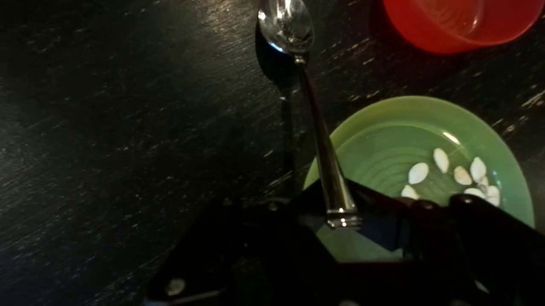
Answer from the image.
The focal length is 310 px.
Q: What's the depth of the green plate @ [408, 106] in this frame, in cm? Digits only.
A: 23.7
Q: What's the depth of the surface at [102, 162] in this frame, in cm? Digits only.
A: 20.9
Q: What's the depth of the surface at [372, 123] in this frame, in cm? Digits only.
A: 23.7
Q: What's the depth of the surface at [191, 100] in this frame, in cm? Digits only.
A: 22.2
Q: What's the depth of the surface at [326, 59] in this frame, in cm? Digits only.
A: 24.2
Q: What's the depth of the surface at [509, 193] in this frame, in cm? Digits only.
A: 25.5
